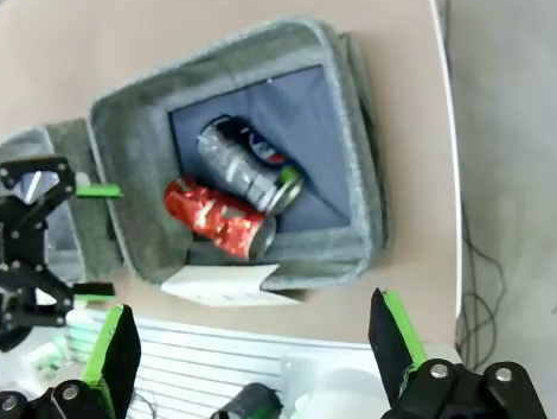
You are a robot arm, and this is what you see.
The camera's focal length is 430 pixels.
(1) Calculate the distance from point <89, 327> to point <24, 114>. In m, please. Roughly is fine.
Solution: ~0.47 m
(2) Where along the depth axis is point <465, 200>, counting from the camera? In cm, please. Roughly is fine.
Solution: Somewhere near 115 cm.
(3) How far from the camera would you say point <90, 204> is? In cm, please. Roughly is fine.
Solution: Depth: 53 cm.
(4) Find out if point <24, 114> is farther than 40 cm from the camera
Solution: yes
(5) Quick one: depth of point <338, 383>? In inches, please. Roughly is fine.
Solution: Looks like 23 in.
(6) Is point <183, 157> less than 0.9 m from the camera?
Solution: yes
